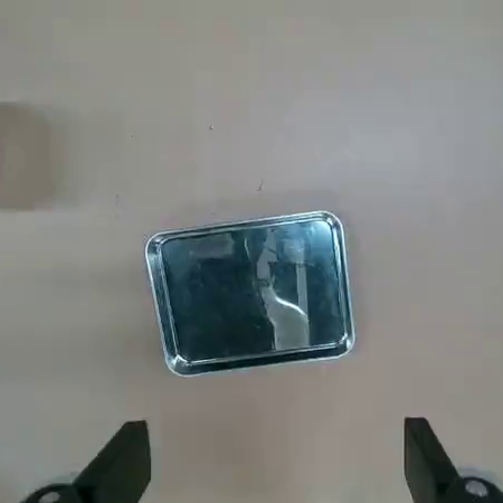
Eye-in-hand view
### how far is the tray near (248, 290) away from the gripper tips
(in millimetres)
Roughly 448 mm

